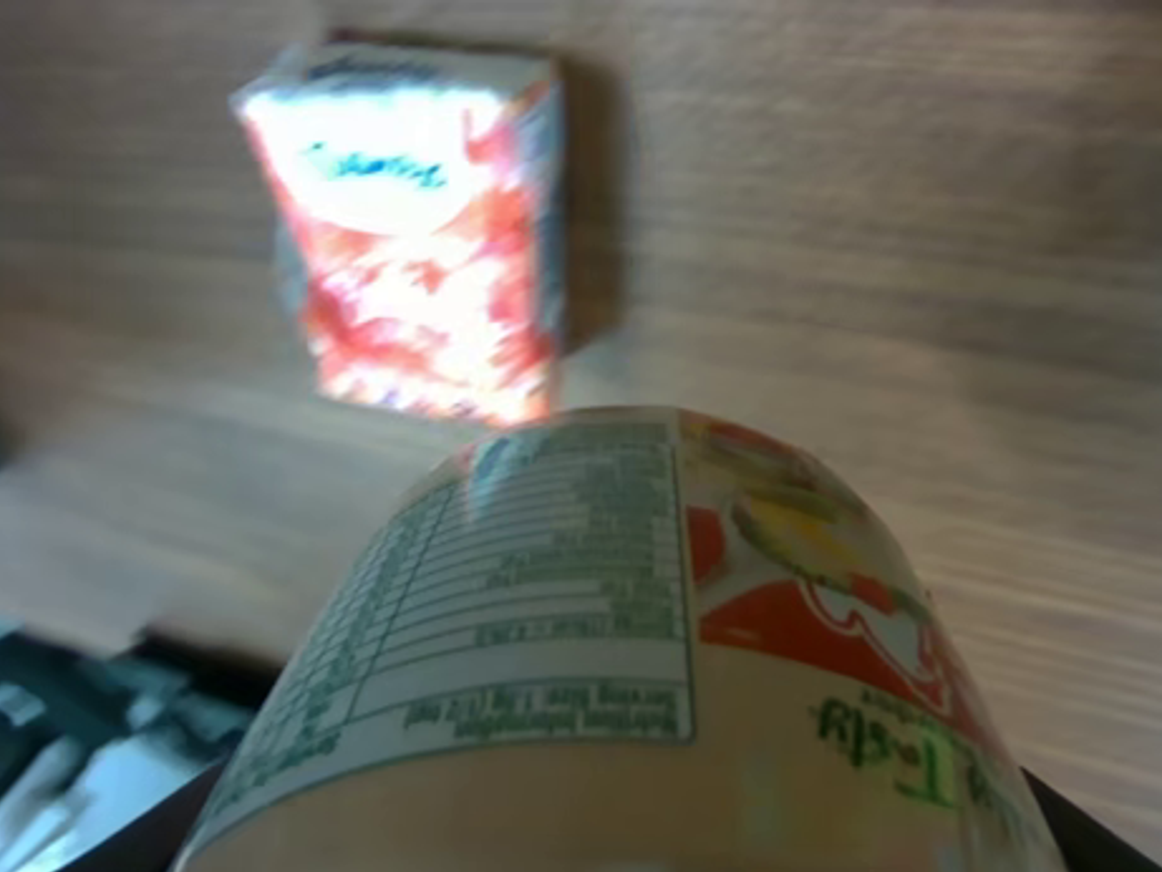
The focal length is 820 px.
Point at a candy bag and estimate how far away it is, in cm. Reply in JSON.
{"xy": [404, 134], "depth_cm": 13.6}
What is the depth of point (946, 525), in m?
0.197
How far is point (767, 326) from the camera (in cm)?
17.3
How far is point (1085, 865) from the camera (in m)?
0.061
